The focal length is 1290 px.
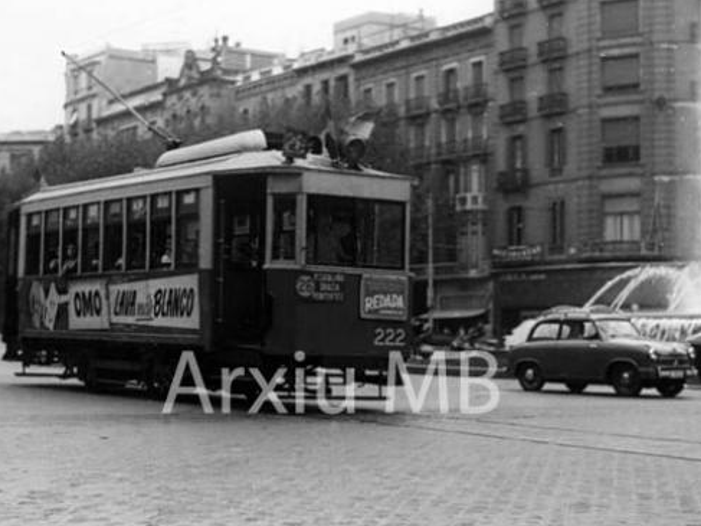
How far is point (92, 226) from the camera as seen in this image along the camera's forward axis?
20.4 meters

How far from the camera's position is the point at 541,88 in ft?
192

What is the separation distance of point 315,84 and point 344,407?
53.9m

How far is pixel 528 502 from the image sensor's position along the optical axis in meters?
9.22

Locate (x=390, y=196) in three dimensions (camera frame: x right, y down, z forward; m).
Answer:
(0.55, -0.90, 17.57)

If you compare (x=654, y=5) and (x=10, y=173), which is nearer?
(x=654, y=5)

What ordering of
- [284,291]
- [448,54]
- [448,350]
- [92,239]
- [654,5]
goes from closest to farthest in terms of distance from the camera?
[284,291], [92,239], [448,350], [654,5], [448,54]

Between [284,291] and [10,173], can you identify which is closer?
[284,291]

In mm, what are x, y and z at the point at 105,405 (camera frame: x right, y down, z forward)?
(-3452, 2011, 18120)

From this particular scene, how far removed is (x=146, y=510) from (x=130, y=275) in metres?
10.8

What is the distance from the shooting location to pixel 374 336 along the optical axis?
17.1 meters

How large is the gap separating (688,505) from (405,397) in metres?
12.6

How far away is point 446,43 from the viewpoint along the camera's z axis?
63.9 meters

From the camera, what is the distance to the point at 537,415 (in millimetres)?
17943

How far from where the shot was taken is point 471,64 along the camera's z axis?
62.8 m

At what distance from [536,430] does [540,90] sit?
44.8 meters

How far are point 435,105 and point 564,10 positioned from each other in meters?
9.27

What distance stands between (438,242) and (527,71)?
9.21 meters

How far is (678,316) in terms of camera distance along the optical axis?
3114cm

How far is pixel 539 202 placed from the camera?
194ft

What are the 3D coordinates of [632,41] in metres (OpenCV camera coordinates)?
(11.88, -9.34, 54.68)

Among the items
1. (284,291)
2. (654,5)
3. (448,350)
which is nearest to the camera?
(284,291)
